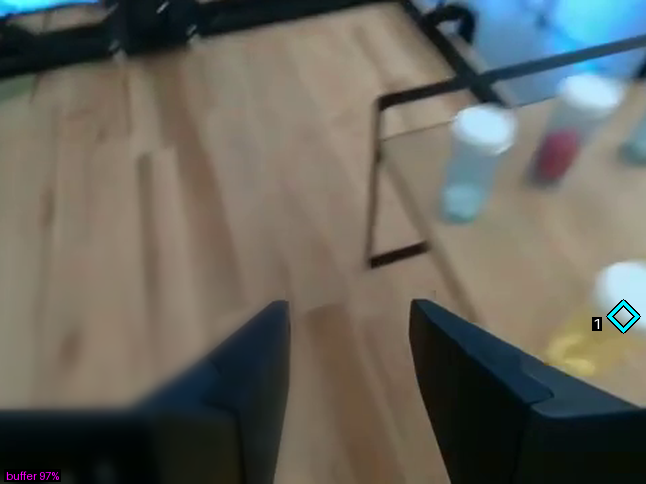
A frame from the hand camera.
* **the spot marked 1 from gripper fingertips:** 0.10 m.
